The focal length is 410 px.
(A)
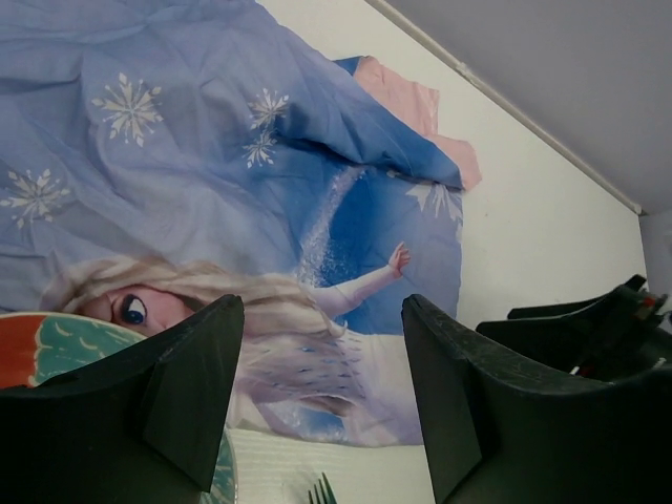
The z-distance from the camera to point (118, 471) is 0.070 m.
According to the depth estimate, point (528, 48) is 0.542 m from the camera.
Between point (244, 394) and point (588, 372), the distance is 0.250 m.
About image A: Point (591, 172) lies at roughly 0.728 m from the camera.
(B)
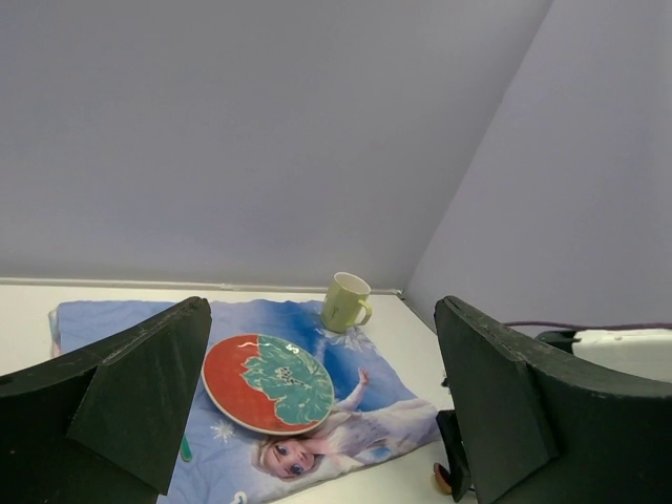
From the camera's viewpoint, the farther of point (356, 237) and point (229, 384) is point (356, 237).
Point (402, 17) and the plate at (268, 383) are 0.702 m apart.
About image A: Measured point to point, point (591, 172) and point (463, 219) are 0.413 m apart.
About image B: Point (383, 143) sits 0.903 m from the camera.
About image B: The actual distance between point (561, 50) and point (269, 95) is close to 0.657 m.
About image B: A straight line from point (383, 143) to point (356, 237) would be 0.233 m long.
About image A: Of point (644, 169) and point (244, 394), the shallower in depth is point (244, 394).
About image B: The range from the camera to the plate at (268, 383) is 0.652 m.
